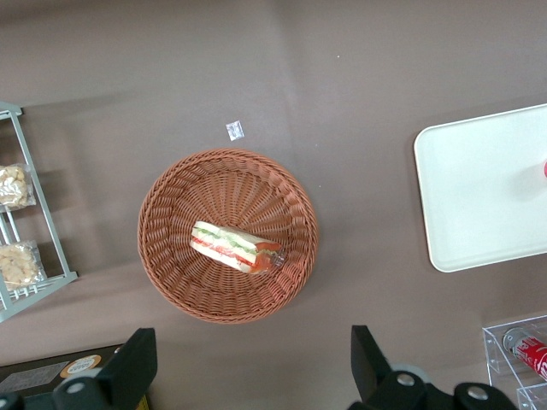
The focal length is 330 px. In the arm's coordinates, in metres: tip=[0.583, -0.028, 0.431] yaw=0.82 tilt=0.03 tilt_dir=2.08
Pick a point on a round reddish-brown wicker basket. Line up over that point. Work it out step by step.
Round reddish-brown wicker basket: pixel (225, 187)
Spot straight below the gripper: (265, 206)
Error right in the picture: about -0.070 m
Error up in the picture: about 0.034 m
Picture right, in the arm's axes = (cos(yaw), sin(yaw)) = (cos(0.82), sin(0.82)) = (0.682, 0.731)
Picture up, in the arm's axes = (-sin(yaw), cos(yaw)) = (-0.731, 0.682)
Move = error right * picture right + error up * picture up = -0.070 * (0.682, 0.731) + 0.034 * (-0.731, 0.682) = (-0.073, -0.028) m
Goal = tip + move = (0.583, -0.028) + (-0.073, -0.028) = (0.510, -0.056) m
Length of the move = sqrt((-0.073)^2 + (-0.028)^2) = 0.078 m
Already lined up (within 0.02 m)? 0.078 >= 0.02, so no
